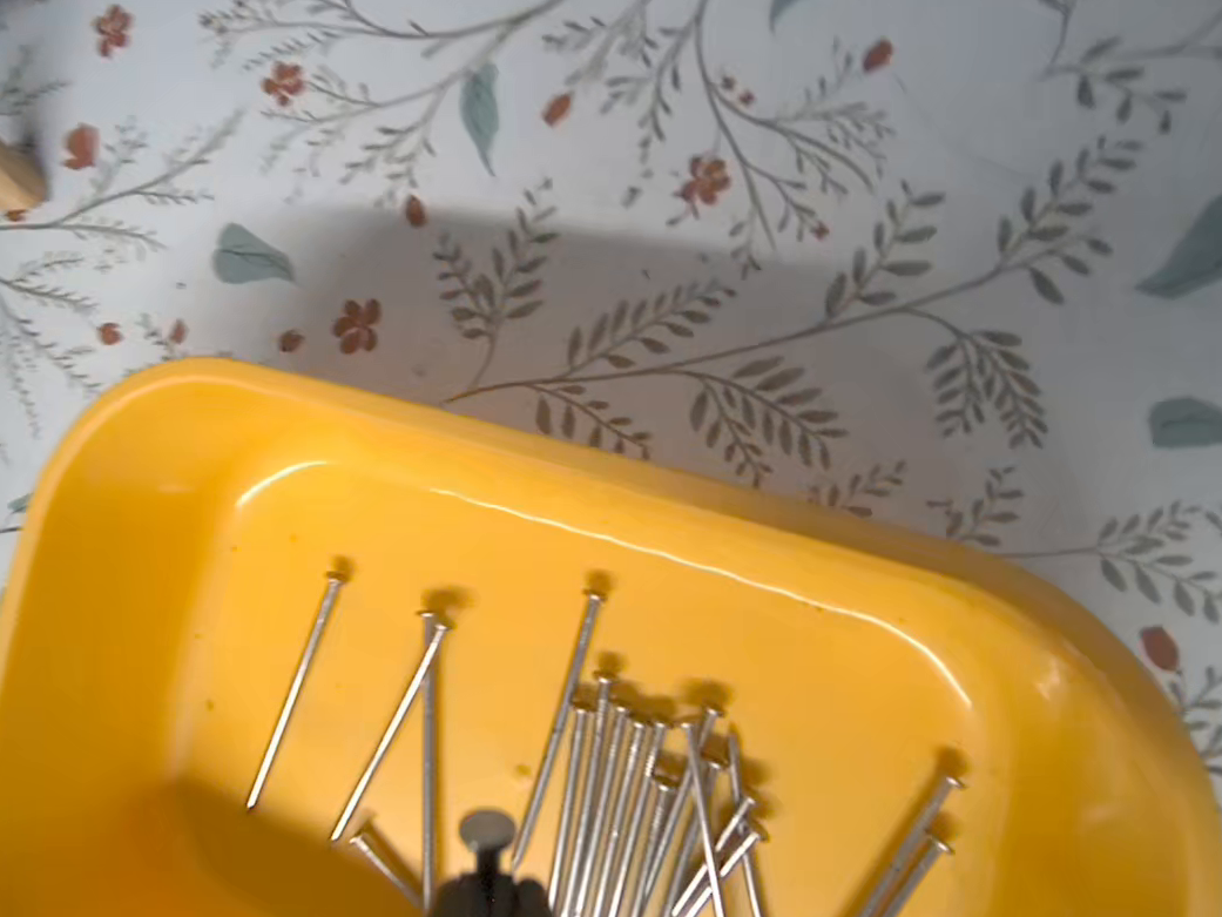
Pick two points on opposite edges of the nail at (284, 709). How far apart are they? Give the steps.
Physical span ≈ 7.4 cm
Edge pixels: (246, 809), (338, 573)
Span in pixels = √((338 - 246)² + (809 - 573)²) = 253 px
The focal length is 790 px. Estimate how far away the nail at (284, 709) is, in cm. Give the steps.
Distance = focal length × physical span / span in pixels = 790 × 7.4 / 253 = 23.1 cm
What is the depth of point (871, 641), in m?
0.20
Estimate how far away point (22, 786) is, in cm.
20.4
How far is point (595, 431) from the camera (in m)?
0.23
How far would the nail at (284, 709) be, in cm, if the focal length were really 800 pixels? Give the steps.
Distance = focal length × physical span / span in pixels = 800 × 7.4 / 253 = 23.4 cm
